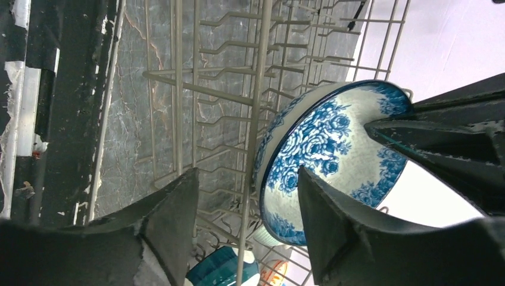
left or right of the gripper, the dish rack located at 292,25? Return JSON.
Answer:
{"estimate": "right"}
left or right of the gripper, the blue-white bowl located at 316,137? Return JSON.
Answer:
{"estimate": "right"}
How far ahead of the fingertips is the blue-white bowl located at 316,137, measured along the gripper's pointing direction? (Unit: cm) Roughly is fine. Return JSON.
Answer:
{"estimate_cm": 4}
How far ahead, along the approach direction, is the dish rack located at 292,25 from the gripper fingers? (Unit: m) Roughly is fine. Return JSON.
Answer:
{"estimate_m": 0.37}
